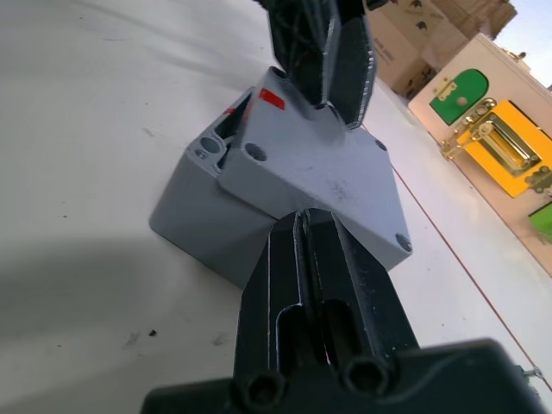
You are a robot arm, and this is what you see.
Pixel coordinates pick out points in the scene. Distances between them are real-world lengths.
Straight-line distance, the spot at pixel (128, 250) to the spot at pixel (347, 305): 8 cm.
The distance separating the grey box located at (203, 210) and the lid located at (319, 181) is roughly 4 cm.
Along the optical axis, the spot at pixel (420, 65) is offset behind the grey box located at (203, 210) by 34 cm.
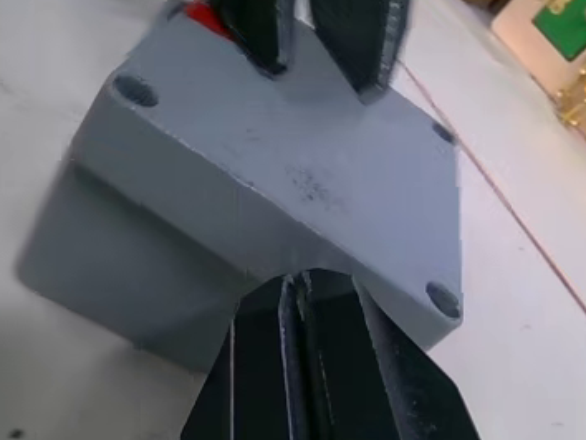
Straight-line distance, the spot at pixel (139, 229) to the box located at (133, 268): 1 cm.
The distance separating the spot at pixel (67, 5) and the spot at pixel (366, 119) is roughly 12 cm.
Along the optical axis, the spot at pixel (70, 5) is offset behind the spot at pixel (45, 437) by 10 cm.
